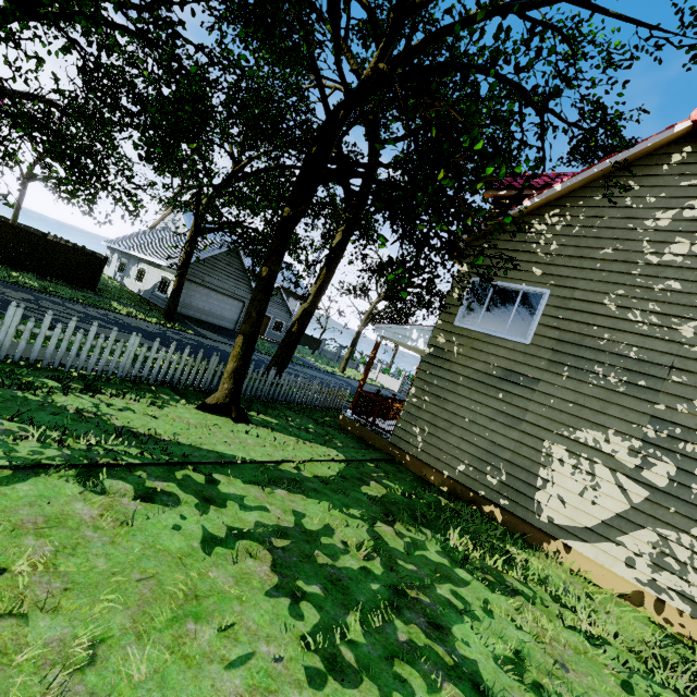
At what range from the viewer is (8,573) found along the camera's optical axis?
256 centimetres

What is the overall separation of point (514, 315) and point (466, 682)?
7435 millimetres

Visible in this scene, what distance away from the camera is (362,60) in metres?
17.8

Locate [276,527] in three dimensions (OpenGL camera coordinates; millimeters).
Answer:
(-918, -2271, -4418)

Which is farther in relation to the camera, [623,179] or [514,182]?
[514,182]

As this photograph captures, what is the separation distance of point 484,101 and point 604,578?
42.7ft

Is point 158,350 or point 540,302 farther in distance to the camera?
point 158,350

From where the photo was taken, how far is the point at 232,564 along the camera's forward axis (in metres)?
3.51

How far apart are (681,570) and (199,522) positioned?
7920 mm

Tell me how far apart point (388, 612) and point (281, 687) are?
1.53 meters

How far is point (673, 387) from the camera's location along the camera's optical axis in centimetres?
661

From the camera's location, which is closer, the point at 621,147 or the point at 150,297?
the point at 621,147

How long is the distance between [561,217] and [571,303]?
2.26 m

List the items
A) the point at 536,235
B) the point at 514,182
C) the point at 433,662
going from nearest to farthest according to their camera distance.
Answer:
1. the point at 433,662
2. the point at 536,235
3. the point at 514,182

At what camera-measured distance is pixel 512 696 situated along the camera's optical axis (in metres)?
3.25

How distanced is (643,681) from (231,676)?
5065 mm

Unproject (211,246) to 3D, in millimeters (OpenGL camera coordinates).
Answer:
(-10105, 7528, -25766)

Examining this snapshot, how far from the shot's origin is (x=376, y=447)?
1019cm

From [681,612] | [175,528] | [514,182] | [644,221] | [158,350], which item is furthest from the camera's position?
[158,350]

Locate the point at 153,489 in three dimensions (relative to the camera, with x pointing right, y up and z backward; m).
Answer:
(-2.36, -1.70, -4.21)

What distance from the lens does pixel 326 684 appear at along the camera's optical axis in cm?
267

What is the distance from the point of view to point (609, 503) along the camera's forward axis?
6777mm

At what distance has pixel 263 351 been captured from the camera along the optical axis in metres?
25.1
